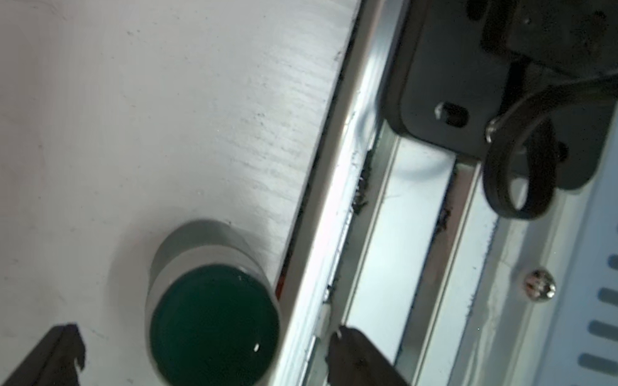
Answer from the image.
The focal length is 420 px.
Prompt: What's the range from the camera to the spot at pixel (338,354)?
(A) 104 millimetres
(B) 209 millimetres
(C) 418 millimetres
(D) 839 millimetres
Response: (A)

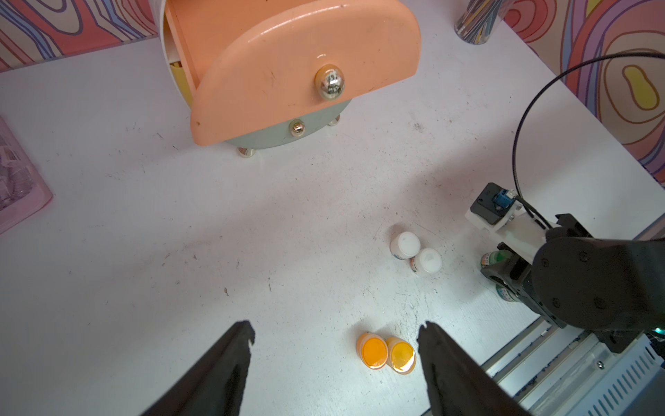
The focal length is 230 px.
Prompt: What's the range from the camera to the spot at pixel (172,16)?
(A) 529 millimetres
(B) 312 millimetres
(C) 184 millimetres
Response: (C)

